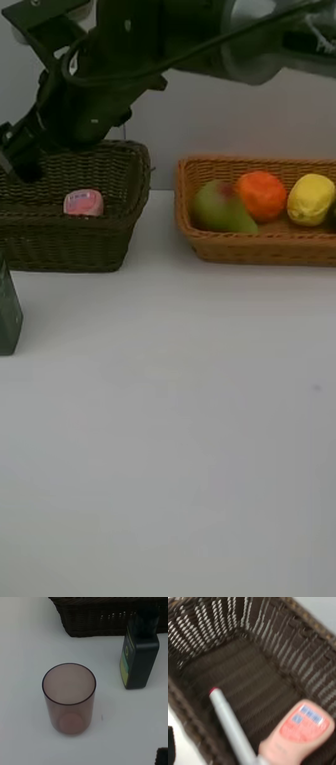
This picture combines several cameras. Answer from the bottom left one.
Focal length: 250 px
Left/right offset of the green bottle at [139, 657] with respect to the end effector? right 9.6cm
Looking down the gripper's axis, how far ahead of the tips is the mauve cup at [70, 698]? 24.6cm
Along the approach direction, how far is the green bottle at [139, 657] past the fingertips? 24.4cm
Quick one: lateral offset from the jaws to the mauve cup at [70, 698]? left 0.2cm
